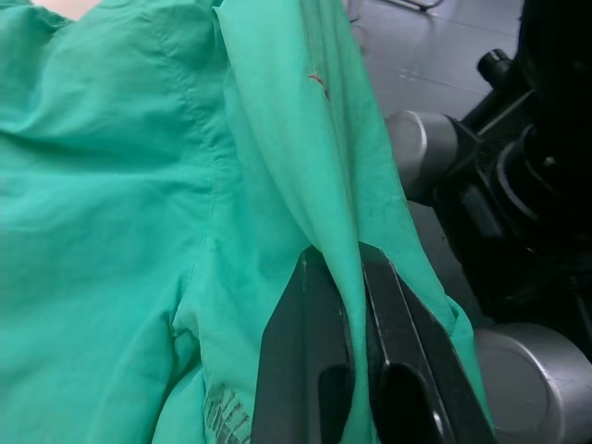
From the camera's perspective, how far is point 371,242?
0.106m

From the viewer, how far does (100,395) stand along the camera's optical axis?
104 mm

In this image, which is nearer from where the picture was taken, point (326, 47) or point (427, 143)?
point (326, 47)

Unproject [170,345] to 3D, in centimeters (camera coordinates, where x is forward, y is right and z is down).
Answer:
(10.8, -3.7, 3.7)

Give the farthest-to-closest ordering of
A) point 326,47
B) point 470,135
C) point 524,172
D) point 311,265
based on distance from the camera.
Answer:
point 470,135, point 524,172, point 326,47, point 311,265

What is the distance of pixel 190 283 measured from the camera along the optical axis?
116 millimetres

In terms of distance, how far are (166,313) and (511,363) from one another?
276mm

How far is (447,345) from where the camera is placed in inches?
2.43

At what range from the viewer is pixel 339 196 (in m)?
0.075

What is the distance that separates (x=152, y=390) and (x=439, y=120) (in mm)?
362

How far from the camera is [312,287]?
6.9cm

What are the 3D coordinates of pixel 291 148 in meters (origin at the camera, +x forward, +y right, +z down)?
(0.082, -0.001, -0.017)

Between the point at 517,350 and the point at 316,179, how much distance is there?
27.8cm

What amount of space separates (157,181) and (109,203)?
0.018 meters

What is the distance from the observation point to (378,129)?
11.9cm

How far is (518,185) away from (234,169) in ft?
0.808

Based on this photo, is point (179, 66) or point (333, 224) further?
point (179, 66)

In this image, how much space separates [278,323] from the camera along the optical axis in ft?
0.218

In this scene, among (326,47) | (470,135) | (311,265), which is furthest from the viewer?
(470,135)

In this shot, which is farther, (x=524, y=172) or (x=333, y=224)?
(x=524, y=172)

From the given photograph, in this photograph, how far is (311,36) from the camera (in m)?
0.096

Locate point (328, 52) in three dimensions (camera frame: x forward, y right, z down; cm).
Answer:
(10.6, 1.0, -5.0)

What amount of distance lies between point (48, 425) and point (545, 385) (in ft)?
0.963
